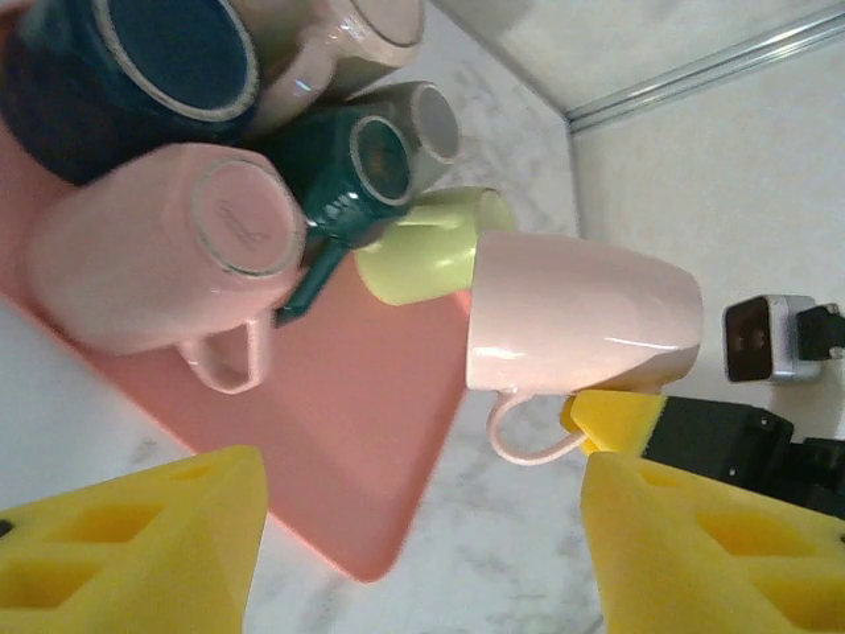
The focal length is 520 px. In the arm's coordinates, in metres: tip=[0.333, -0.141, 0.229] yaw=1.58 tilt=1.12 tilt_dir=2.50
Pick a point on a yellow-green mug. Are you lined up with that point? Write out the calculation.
Yellow-green mug: pixel (416, 251)
Going straight down, the gripper lands at: (42, 462)
Offset right in the picture: about 0.180 m
Offset up in the picture: about 0.146 m
Picture right, in the arm's axes = (cos(yaw), sin(yaw)) = (cos(1.58), sin(1.58)) = (-0.009, 1.000)
Picture up, in the arm's axes = (-sin(yaw), cos(yaw)) = (-1.000, -0.009)
Move = offset right * picture right + offset up * picture up = 0.180 * (-0.009, 1.000) + 0.146 * (-1.000, -0.009) = (-0.148, 0.179) m
New position = tip + move = (0.333, -0.141) + (-0.148, 0.179) = (0.185, 0.038) m
Length of the move = sqrt((-0.148)^2 + 0.179^2) = 0.232 m
Lined up (within 0.02 m)? 0.232 >= 0.02, so no
